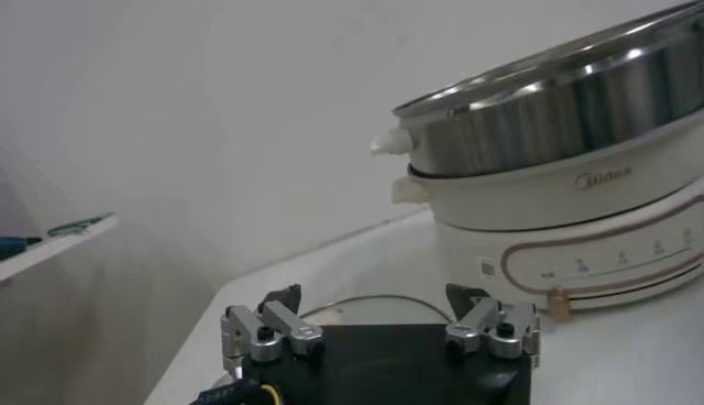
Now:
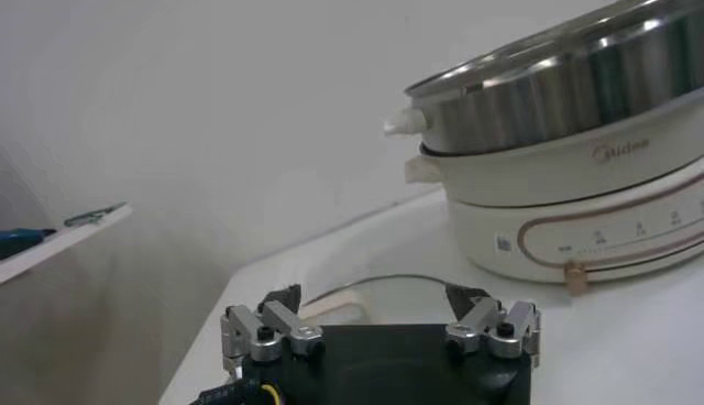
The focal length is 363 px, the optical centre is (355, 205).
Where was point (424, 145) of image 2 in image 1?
[411, 166]
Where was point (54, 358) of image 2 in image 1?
[31, 369]
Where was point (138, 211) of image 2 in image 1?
[126, 221]
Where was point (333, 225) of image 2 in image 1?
[323, 240]
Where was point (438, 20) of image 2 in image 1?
[432, 41]
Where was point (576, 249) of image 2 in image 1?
[559, 276]
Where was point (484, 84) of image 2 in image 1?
[471, 106]
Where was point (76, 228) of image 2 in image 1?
[60, 238]
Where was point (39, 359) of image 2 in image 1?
[15, 370]
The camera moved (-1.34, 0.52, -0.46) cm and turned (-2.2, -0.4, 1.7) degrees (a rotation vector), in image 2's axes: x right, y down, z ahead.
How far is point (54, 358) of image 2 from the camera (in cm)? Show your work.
Match in image 1: (31, 369)
Lens distortion: small
With the camera's turn undone = (31, 369) rotated by (2.2, 0.4, -1.7) degrees = (46, 361)
Parallax in x = 46 - 54 = -8 px, too small to triangulate
Depth ≈ 81.2 cm
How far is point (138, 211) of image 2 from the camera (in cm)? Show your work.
Match in image 1: (126, 221)
Lens distortion: small
With the camera's turn undone = (126, 221) rotated by (2.2, 0.4, -1.7) degrees = (130, 214)
Parallax in x = 130 - 138 = -8 px, too small to triangulate
Depth ≈ 73.2 cm
